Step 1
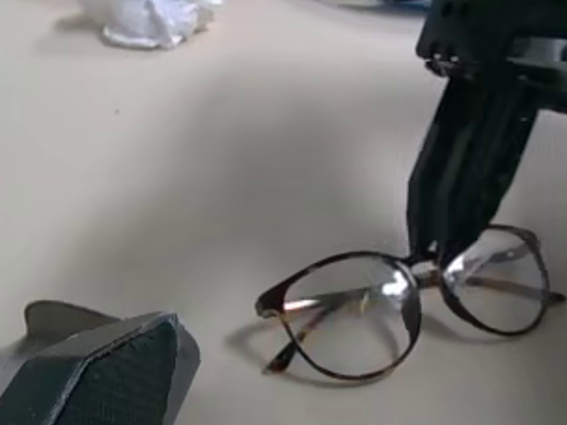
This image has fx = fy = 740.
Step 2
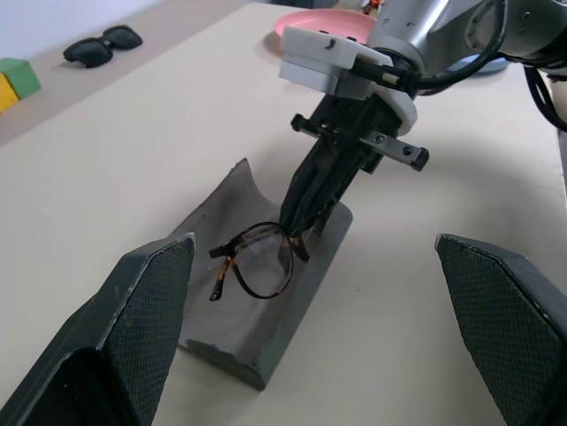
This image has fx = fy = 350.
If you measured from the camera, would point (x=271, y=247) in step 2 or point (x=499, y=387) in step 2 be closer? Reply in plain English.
Point (x=499, y=387) in step 2 is nearer.
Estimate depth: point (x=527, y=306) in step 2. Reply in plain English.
The camera is 0.064 meters from point (x=527, y=306) in step 2.
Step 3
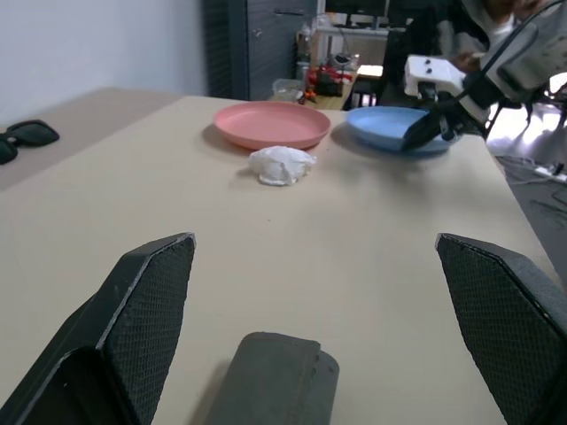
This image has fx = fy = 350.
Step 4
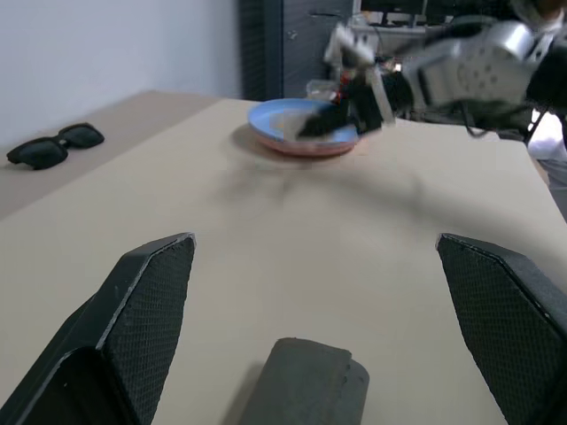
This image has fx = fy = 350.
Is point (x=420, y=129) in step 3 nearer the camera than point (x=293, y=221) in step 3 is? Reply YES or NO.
NO
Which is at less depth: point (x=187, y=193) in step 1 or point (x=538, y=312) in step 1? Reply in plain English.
Point (x=538, y=312) in step 1, I think.
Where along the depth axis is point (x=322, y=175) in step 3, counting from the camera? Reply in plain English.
Approximately 0.456 meters.
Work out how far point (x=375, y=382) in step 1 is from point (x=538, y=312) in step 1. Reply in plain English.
It comes to 0.080 meters.
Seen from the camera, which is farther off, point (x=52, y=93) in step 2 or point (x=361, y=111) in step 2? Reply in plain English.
Point (x=52, y=93) in step 2 is further away.
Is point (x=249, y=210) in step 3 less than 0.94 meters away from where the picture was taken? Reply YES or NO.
YES
